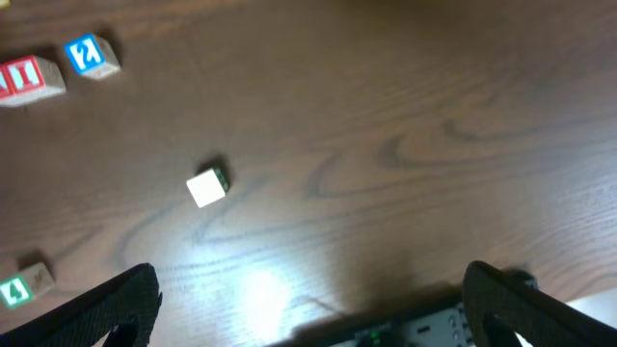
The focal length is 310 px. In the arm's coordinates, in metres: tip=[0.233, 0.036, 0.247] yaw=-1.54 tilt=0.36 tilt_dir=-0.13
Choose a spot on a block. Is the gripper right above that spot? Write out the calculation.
Block: pixel (89, 49)
Where the gripper would land: (293, 185)
Error right in the picture ≈ -0.196 m
Error up in the picture ≈ 0.134 m
Picture right, in the arm's axes = (cos(yaw), sin(yaw)) = (cos(-1.54), sin(-1.54)) = (0.031, -1.000)
Picture up, in the arm's axes = (-sin(yaw), cos(yaw)) = (1.000, 0.031)
Move = error right × picture right + error up × picture up = -0.196 × (0.031, -1.000) + 0.134 × (1.000, 0.031) = (0.128, 0.200) m
Goal = tip + move = (0.233, 0.036) + (0.128, 0.200) = (0.361, 0.236) m
Distance to move = √(0.128² + 0.200²) = 0.237 m
Lined up (within 0.02 m)? 0.237 ≥ 0.02, so no
